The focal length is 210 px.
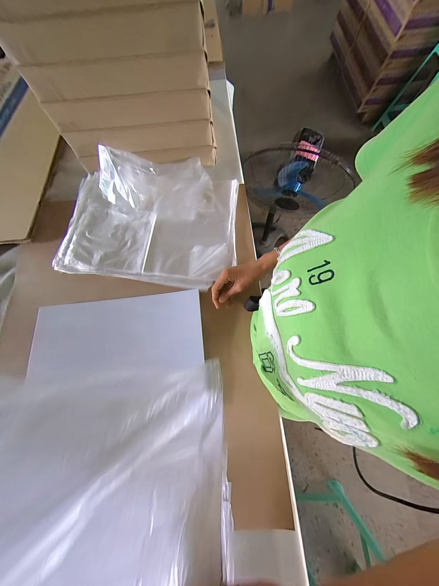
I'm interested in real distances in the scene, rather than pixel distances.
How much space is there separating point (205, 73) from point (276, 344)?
23.59 inches

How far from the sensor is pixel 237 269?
0.444 m

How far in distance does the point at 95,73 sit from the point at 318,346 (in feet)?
2.195

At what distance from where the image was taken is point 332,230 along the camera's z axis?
0.675ft

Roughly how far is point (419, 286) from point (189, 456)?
0.319 m

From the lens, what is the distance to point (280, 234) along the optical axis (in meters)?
1.498

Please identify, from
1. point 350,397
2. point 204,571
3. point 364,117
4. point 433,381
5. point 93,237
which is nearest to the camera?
point 433,381

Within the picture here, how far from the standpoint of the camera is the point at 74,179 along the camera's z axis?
2.166 feet

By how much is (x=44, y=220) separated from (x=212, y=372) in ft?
2.103

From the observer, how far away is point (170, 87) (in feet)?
1.572

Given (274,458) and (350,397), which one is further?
(274,458)

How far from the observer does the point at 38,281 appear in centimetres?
56.5

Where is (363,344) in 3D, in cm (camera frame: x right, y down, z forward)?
(11.7, 4.2, 17.0)

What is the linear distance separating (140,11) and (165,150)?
25.3 centimetres

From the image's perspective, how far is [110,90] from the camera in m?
0.473

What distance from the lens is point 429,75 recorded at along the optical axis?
64.86 inches

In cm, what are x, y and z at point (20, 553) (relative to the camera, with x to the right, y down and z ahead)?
(-18.6, 24.3, 19.6)

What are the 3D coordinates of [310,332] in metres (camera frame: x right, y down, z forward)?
(0.091, 0.040, 0.212)

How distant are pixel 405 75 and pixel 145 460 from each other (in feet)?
9.362

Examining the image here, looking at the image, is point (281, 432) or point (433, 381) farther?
point (281, 432)

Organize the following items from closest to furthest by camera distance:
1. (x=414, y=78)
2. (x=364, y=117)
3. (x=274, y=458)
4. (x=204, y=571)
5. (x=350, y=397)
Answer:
(x=350, y=397) → (x=204, y=571) → (x=274, y=458) → (x=414, y=78) → (x=364, y=117)

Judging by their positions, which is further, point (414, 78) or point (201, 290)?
point (414, 78)

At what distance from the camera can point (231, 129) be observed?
0.742 m
